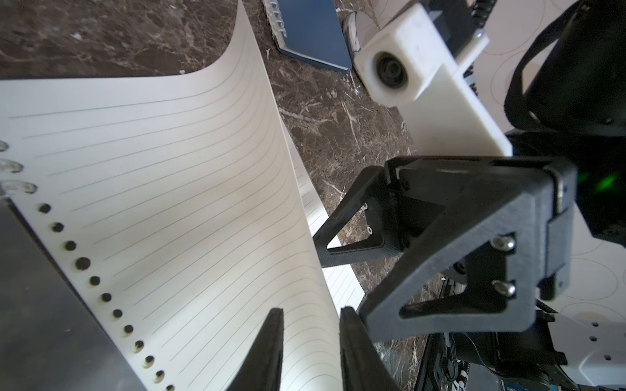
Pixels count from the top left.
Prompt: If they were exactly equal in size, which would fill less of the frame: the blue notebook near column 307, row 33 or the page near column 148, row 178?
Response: the blue notebook

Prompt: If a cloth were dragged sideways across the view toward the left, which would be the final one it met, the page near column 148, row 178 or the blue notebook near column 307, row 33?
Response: the page

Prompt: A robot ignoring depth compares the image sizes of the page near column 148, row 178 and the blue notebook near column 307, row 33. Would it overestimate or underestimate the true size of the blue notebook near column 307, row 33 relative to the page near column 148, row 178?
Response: underestimate

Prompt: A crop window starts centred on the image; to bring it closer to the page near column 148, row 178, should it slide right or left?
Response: left

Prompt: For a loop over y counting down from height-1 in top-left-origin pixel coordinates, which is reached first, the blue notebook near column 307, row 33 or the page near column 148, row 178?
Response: the page

